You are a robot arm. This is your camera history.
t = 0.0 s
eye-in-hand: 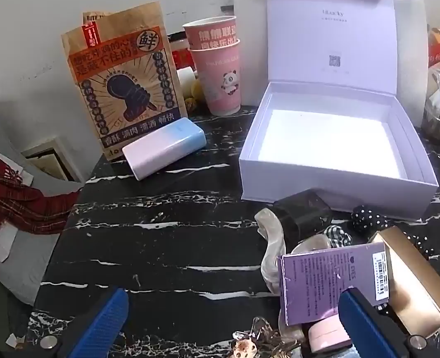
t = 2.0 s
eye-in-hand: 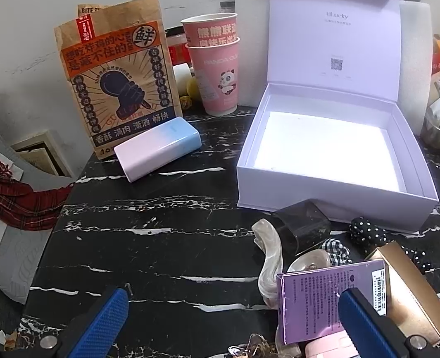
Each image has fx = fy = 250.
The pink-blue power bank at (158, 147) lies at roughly 34 cm from the camera.
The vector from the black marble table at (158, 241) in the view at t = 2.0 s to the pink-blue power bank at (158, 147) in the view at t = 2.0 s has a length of 13 cm.
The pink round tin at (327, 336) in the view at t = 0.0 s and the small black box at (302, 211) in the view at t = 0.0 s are 12 cm apart.
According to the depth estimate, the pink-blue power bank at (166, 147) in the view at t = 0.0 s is 35 cm from the camera.
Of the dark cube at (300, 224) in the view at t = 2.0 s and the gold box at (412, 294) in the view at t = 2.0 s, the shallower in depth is the gold box.
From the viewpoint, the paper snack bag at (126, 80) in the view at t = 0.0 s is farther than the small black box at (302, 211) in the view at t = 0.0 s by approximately 12 cm.
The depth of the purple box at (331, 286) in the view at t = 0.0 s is 15 cm.
